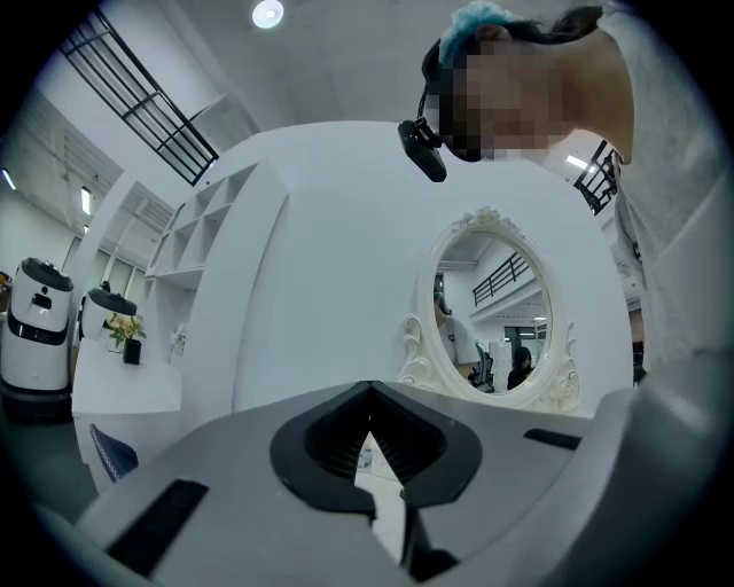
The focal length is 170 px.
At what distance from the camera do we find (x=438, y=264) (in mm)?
575

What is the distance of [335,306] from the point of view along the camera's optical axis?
0.609 metres

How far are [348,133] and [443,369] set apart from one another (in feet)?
5.303

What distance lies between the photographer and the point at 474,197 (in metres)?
0.633

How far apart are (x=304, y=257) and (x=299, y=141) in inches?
51.57

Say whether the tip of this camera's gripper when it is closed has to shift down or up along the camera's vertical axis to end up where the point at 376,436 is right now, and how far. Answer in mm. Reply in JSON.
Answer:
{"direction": "down", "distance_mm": 37}

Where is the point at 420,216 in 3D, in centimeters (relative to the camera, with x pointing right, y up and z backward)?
(22.6, 32.3, -65.7)

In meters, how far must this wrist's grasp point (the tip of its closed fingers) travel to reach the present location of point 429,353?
0.412

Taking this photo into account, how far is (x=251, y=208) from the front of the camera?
664 mm

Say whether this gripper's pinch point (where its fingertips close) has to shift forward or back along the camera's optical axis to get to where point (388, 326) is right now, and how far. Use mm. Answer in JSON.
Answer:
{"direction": "forward", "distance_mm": 439}

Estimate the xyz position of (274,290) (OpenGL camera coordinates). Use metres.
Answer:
(-0.386, 0.018, -0.691)

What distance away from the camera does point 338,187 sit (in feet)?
2.687

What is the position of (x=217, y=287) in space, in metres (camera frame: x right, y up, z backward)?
(-0.554, 0.028, -0.535)

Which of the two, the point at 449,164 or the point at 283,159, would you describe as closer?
the point at 449,164

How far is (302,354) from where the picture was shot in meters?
0.578

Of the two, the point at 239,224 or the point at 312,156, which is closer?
the point at 239,224

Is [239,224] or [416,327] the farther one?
[239,224]

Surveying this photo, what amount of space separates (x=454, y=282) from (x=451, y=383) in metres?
0.343

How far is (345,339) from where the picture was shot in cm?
56.4

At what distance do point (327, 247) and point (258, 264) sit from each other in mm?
351

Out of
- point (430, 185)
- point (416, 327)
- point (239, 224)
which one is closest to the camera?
point (416, 327)

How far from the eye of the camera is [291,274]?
2.285 ft

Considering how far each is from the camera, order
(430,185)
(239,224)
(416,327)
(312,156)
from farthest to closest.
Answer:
(312,156), (430,185), (239,224), (416,327)

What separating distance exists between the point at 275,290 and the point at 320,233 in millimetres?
318

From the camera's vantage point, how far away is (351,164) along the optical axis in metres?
0.874

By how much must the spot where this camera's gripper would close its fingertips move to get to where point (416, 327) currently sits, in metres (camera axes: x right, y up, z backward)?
(0.144, -0.043, -0.383)

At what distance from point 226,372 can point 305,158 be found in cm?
137.4
